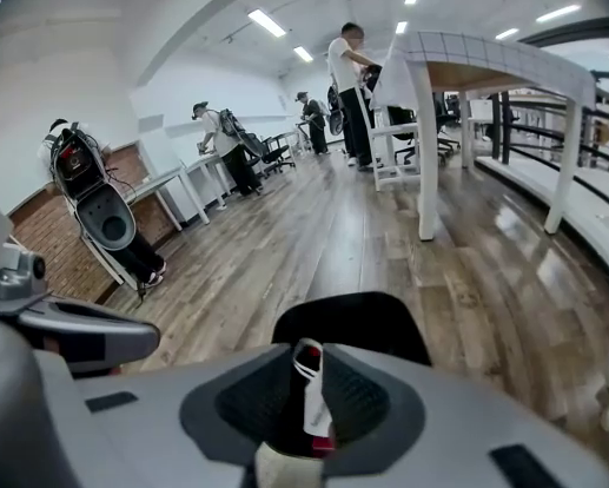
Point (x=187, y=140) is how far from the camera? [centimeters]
The camera is separated from point (x=187, y=140) by 239 cm.
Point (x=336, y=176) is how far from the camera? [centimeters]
The camera is separated from point (x=336, y=176) by 198 cm.
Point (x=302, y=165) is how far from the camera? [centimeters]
The camera is separated from point (x=302, y=165) by 338 cm.
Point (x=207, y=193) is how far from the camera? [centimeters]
The camera is separated from point (x=207, y=193) by 281 cm.
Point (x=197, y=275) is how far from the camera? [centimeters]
The camera is separated from point (x=197, y=275) by 107 cm.
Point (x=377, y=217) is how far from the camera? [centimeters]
The camera is separated from point (x=377, y=217) by 96 cm.
